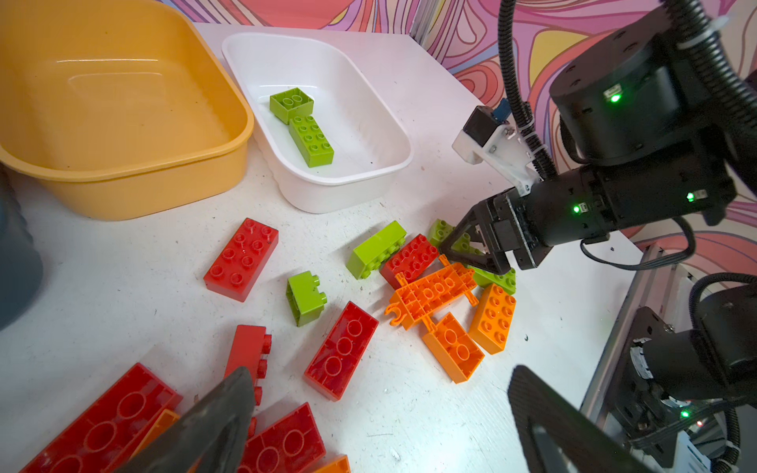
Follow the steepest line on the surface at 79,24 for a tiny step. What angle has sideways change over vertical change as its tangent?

8 degrees

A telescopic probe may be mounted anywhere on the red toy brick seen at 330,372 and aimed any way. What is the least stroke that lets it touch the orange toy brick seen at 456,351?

4.8 centimetres

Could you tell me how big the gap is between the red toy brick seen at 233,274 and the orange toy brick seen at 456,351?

15.4 centimetres

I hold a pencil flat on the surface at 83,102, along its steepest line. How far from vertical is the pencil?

89 degrees

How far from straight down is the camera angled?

39 degrees

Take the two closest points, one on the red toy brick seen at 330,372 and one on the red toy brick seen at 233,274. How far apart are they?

7.0 centimetres

